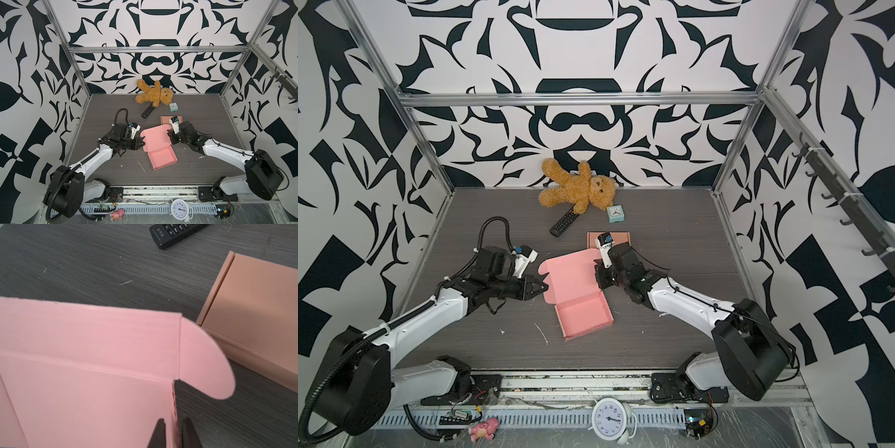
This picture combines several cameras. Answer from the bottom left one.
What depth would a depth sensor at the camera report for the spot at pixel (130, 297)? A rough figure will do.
The spot at pixel (130, 297) is at a depth of 0.27 metres.
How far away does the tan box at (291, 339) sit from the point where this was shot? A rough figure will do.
From the lens, the tan box at (291, 339) is about 0.14 metres away.
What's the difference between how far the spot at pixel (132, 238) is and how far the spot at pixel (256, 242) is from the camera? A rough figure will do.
Along the depth axis, the spot at pixel (132, 238) lies beyond the spot at pixel (256, 242) by 0.09 metres.
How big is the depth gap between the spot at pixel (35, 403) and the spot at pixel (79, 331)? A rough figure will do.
Depth-wise, the spot at pixel (35, 403) exceeds the spot at pixel (79, 331) by 0.05 metres.
